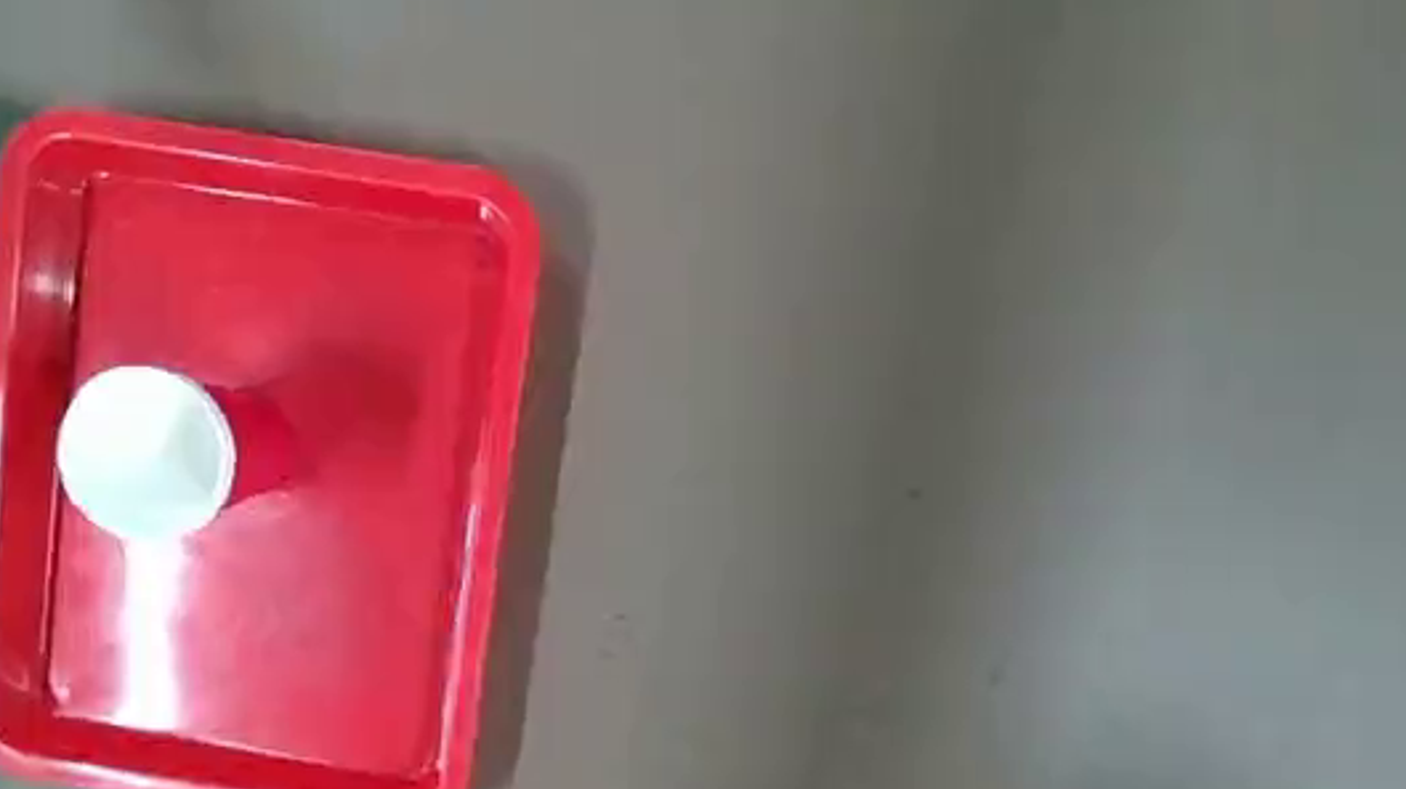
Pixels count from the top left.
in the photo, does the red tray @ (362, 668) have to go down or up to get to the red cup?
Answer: up
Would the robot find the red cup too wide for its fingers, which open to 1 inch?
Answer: yes
